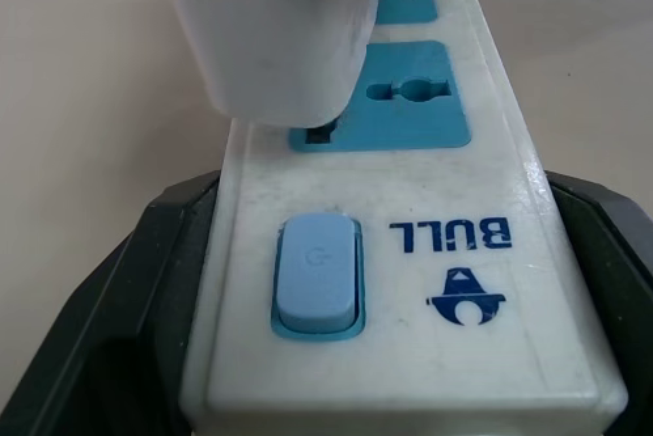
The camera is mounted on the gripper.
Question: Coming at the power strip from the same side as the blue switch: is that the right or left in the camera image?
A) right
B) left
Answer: B

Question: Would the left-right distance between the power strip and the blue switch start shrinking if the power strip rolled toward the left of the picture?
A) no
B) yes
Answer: B

